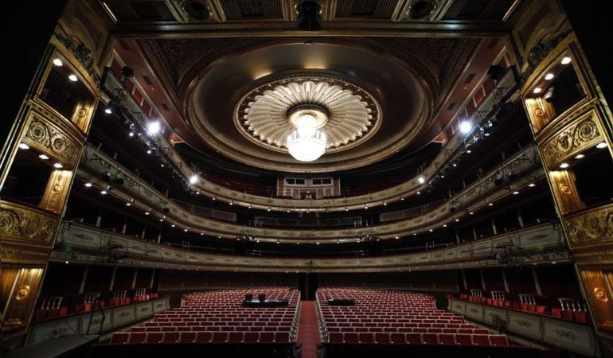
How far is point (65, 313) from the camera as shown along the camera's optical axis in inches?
310

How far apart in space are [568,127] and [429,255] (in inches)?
450

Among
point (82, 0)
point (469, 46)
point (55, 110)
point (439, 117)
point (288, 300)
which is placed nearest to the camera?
point (55, 110)

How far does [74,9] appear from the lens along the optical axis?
6367mm

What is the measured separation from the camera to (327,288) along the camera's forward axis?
66.6 ft

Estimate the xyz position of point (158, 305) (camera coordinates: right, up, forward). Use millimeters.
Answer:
(-7249, -6233, 12867)

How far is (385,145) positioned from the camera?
18125mm

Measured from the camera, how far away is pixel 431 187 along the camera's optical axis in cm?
1490

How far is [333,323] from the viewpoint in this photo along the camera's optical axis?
6.65 metres

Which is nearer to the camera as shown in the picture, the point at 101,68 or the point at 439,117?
the point at 101,68

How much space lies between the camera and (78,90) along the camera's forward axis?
6648 millimetres

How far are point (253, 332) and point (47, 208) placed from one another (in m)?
5.17

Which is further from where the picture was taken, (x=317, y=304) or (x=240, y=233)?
(x=240, y=233)

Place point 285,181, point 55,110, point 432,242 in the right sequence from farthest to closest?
point 285,181 > point 432,242 > point 55,110

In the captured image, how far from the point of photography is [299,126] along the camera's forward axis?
47.4ft

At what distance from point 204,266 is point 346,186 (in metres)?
13.3

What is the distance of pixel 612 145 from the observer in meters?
4.50

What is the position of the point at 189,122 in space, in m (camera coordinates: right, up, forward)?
(-6.40, 3.10, 14.30)

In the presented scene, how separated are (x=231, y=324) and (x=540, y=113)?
9.36 meters

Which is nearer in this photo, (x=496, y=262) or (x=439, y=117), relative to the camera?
(x=496, y=262)

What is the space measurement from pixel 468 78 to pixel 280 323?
11.5 meters

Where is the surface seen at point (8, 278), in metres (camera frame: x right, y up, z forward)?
(-5.38, -1.79, 4.73)

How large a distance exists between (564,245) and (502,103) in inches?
167
